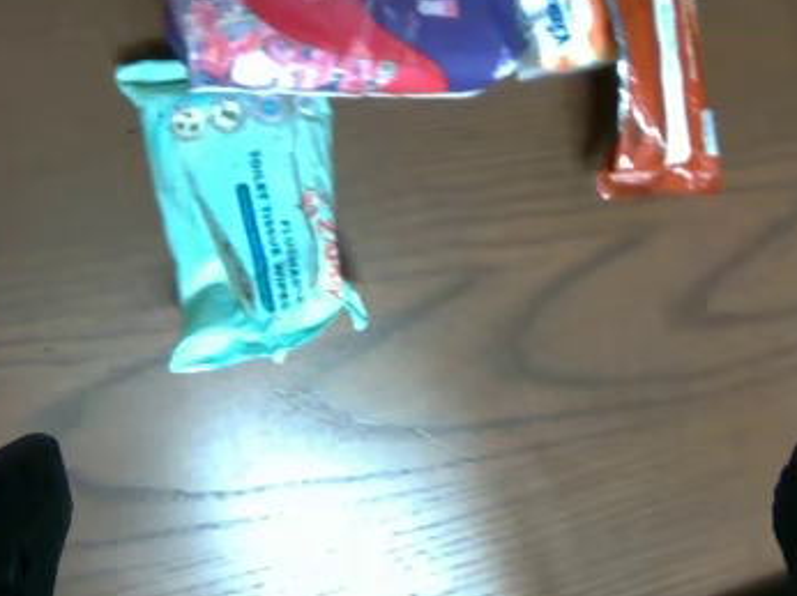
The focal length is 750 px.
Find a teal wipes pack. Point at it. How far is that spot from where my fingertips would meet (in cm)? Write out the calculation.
Where the fingertips would meet: at (411, 482), depth ≈ 9.5 cm
Teal wipes pack: at (236, 143), depth ≈ 28.1 cm
Forward = object depth − fingertip depth = 28.1 − 9.5 = 18.6 cm
Right of the fingertips ≈ -6.8 cm
Down from the fingertips ≈ -6.1 cm
Straight-line distance = √(forward² + right² + down²) = √(18.6² + (-6.8)² + (-6.1)²) = 20.7 cm
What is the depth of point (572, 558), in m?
0.366
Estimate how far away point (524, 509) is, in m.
0.357
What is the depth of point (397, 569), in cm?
34.5
